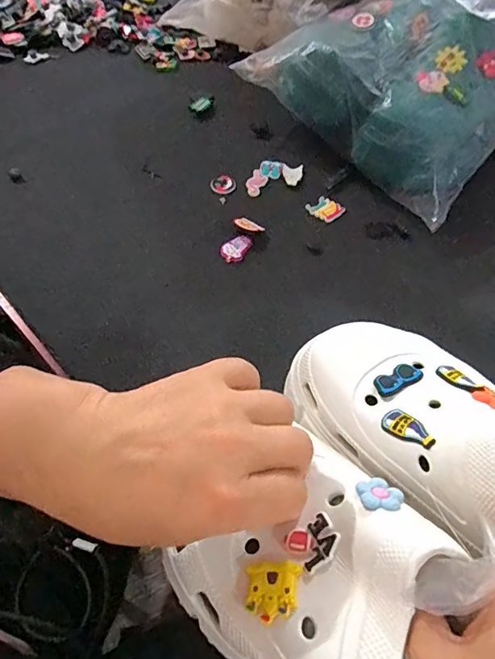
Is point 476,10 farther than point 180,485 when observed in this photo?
Yes

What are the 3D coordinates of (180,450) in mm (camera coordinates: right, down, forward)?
(-28, 50, 192)

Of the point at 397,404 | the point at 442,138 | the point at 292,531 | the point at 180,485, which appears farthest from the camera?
the point at 442,138

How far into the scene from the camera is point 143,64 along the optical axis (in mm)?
624

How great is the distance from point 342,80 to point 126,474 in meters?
0.421

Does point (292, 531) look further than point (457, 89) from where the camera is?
No

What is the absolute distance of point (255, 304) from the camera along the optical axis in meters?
0.416

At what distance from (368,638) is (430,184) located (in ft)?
1.213

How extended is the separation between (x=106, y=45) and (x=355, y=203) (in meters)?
0.437

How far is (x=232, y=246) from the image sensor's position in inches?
17.30

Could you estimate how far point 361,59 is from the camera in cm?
44.1

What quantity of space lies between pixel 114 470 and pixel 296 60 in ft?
1.414

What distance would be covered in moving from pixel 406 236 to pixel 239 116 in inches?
9.72

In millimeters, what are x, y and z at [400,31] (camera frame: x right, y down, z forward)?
(147, -287, 450)

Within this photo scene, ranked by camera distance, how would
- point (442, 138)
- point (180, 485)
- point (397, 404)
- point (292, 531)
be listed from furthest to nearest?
point (442, 138)
point (397, 404)
point (292, 531)
point (180, 485)

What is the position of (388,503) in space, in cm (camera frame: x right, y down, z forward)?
(6.9, 8.5, 22.7)

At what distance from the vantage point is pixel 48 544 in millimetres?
479

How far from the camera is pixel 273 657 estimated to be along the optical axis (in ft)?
0.683

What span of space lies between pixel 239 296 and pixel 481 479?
25.0 centimetres

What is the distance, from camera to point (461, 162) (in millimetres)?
440

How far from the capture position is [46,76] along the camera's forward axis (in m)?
0.600

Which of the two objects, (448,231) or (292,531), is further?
(448,231)

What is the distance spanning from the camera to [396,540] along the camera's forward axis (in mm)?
209
